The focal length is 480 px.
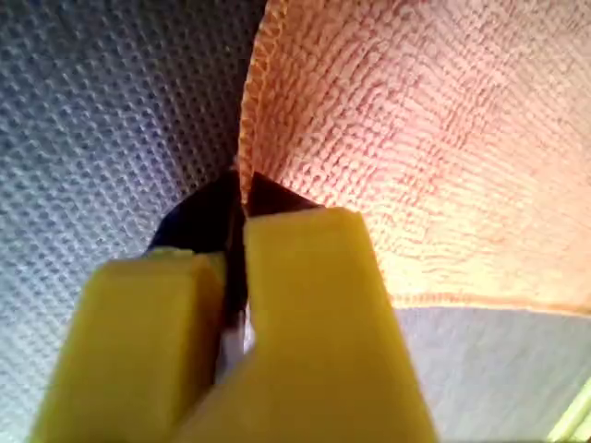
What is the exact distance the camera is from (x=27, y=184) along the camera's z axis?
0.308 ft

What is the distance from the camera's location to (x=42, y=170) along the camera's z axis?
0.094 meters

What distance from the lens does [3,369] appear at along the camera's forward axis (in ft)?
0.376

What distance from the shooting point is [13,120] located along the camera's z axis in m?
0.087

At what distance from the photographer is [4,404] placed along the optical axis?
0.119m

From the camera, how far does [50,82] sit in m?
0.085

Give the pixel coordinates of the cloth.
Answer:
(416, 138)
